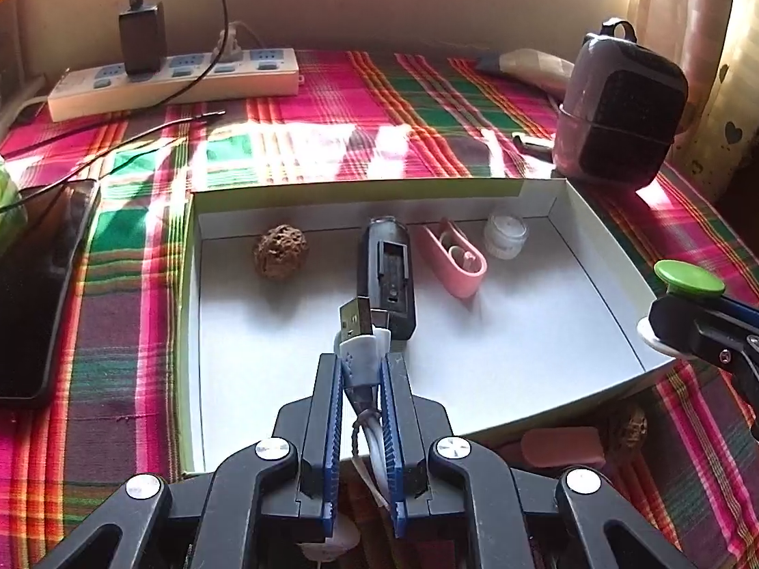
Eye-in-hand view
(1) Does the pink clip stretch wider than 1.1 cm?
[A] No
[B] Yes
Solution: [B] Yes
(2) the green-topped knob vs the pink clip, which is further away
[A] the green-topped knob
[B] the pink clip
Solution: [B] the pink clip
